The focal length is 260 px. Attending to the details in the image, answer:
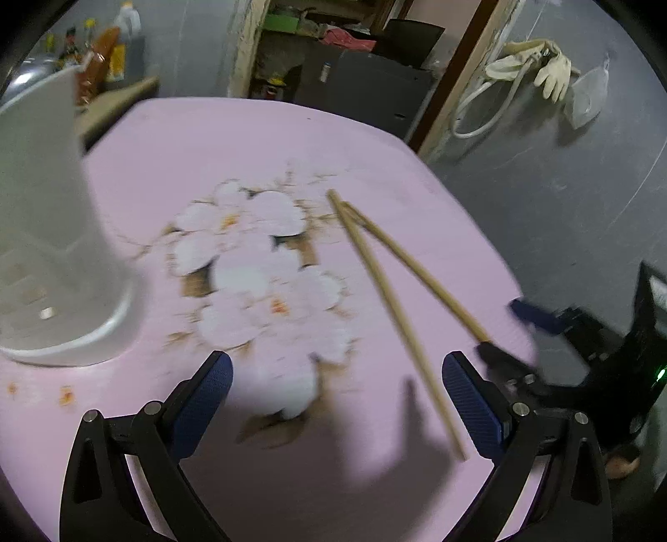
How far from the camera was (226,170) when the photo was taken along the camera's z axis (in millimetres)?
199

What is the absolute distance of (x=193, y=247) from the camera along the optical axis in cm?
14.6

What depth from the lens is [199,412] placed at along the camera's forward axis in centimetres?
7.2

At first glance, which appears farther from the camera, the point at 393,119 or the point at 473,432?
the point at 393,119

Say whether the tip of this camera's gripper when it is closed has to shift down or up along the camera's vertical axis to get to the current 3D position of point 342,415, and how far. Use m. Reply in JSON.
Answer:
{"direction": "down", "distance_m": 0.034}

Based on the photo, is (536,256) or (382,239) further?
(536,256)

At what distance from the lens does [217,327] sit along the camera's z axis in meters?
0.122

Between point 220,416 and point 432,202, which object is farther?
point 432,202

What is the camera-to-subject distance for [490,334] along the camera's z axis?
0.178 m

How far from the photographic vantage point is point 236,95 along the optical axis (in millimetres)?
533

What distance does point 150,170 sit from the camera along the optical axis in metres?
0.175

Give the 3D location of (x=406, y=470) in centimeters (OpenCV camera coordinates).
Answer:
(3.8, 10.2, 10.6)

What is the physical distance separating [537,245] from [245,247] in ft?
2.654

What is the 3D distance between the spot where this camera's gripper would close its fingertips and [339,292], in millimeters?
44

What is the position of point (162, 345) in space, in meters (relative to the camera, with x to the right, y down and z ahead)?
(-0.088, 0.033, 0.107)

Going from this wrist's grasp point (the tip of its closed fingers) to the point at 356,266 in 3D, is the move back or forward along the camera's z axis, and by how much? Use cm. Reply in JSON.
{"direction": "forward", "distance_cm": 5.3}

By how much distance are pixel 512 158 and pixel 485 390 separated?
2.921ft

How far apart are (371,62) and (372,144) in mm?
870

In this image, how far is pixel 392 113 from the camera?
102.7 cm

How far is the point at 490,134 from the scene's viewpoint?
26.93 inches

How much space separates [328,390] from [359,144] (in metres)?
0.307

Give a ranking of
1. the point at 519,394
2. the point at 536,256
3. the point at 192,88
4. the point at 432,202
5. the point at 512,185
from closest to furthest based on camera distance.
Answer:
the point at 519,394, the point at 432,202, the point at 192,88, the point at 536,256, the point at 512,185

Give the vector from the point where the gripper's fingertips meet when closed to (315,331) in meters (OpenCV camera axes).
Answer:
(-0.010, -0.006, 0.011)

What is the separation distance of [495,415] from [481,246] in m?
0.239

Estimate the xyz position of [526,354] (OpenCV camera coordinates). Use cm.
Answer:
(17.5, 6.7, 17.8)

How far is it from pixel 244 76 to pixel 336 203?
60.9 centimetres

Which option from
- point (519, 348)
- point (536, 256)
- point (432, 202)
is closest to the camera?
point (519, 348)
